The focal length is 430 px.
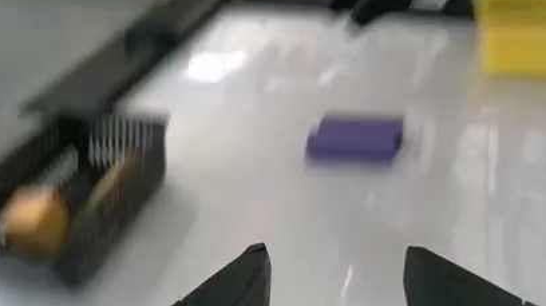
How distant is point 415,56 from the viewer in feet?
1.69

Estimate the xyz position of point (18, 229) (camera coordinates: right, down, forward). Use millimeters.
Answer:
(-181, 55, 315)

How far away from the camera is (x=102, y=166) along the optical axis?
398 mm

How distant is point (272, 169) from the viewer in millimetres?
383

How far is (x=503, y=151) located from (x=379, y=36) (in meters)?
0.26

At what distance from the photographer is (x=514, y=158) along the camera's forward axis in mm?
358

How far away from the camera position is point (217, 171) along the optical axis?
0.39m

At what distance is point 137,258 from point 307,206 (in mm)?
133

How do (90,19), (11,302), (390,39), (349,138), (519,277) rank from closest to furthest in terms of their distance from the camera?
(519,277) → (11,302) → (349,138) → (390,39) → (90,19)

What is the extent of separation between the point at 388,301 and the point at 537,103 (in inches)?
11.08

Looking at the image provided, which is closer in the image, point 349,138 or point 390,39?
point 349,138

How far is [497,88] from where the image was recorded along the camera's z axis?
44.5cm

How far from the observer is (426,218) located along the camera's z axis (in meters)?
0.32

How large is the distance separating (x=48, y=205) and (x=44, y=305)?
0.238 feet

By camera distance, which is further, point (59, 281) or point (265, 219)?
point (265, 219)

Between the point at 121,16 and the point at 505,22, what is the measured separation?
318.4 cm

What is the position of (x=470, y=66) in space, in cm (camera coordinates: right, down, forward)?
(22.5, -9.9, 48.8)

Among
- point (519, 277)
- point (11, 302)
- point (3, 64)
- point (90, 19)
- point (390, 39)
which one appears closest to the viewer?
point (519, 277)

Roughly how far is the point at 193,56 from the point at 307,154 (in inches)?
10.31

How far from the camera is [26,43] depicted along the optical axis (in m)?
3.10

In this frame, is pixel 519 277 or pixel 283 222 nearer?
pixel 519 277

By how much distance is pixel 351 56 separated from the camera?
1.746ft

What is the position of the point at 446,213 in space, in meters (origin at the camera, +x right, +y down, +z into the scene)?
(0.132, 0.046, 0.319)
